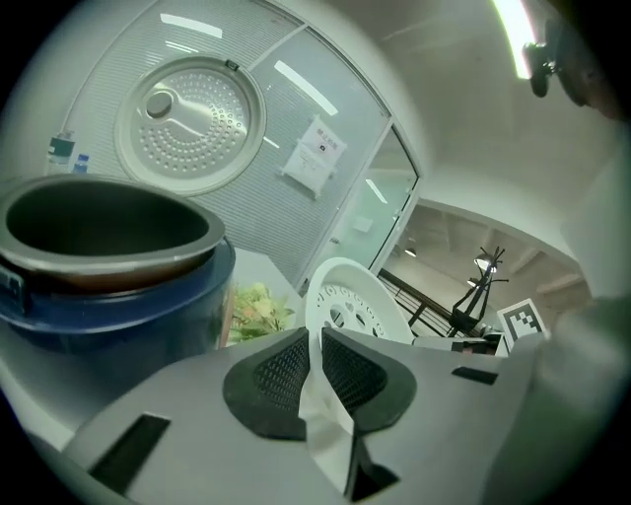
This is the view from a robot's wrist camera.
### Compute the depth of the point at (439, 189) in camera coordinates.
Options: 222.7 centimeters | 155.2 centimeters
155.2 centimeters

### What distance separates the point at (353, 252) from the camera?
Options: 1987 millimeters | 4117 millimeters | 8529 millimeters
1987 millimeters

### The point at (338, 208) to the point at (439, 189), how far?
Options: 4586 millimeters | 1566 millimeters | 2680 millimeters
1566 millimeters

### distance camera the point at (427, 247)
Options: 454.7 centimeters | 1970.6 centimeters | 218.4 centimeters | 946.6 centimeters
454.7 centimeters

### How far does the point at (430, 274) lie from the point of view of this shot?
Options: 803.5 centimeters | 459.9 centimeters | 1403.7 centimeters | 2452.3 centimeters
459.9 centimeters

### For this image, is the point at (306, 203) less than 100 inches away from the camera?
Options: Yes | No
Yes

